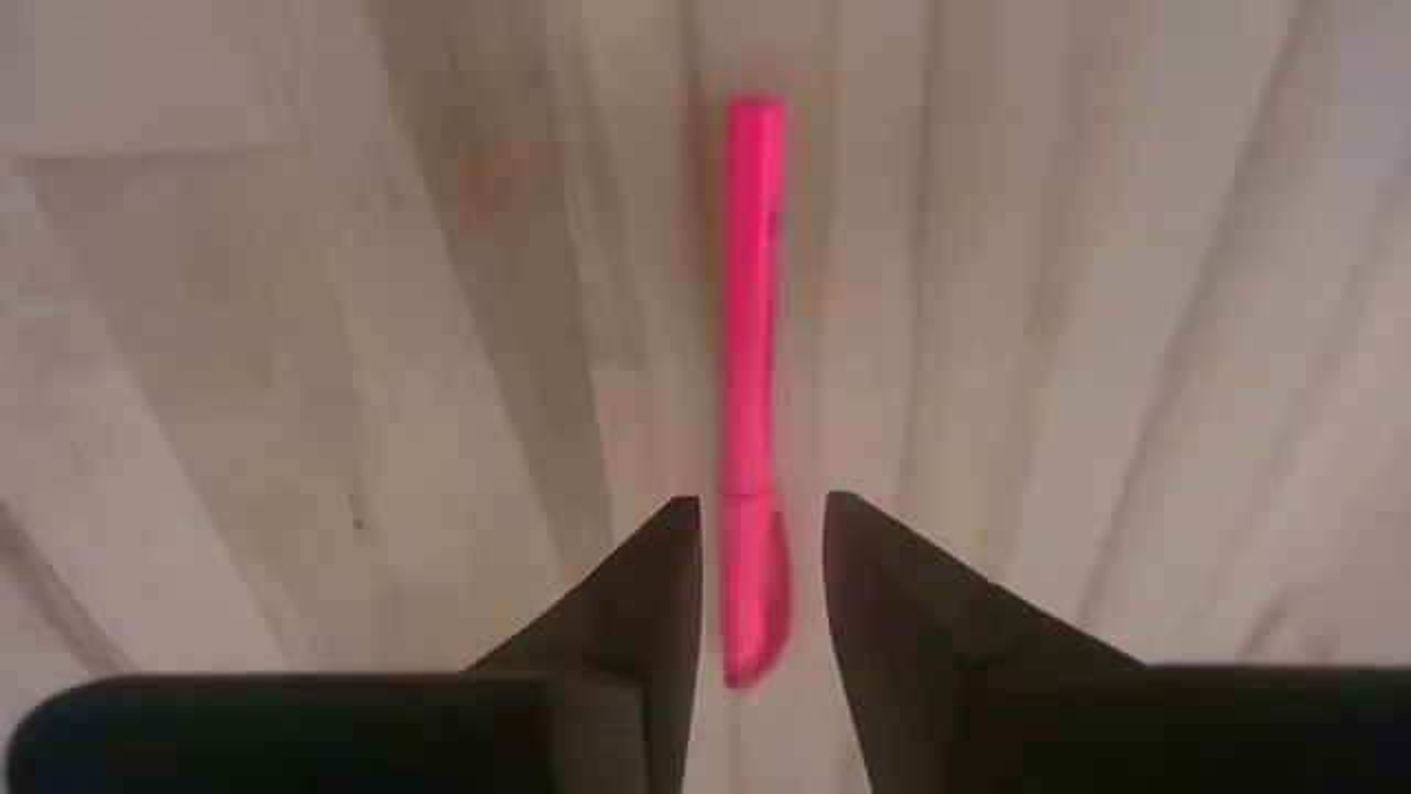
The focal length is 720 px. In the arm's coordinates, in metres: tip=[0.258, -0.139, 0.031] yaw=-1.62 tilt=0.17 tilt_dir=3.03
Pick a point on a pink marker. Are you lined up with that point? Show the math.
Pink marker: at (750, 331)
Where the gripper would land: (755, 398)
Gap right in the image ≈ -0.002 m
Gap up in the image ≈ 0.014 m
Image right, in the arm's axes = (cos(yaw), sin(yaw)) = (cos(-1.62), sin(-1.62)) = (-0.049, -0.999)
Image up, in the arm's axes = (-sin(yaw), cos(yaw)) = (0.999, -0.049)
Move = gap right × image right + gap up × image up = -0.002 × (-0.049, -0.999) + 0.014 × (0.999, -0.049) = (0.014, 0.001) m
New position = tip + move = (0.258, -0.139) + (0.014, 0.001) = (0.272, -0.138) m
Length of the move = √(0.014² + 0.001²) = 0.014 m
Lined up (within 0.02 m)? 0.014 < 0.02, so yes
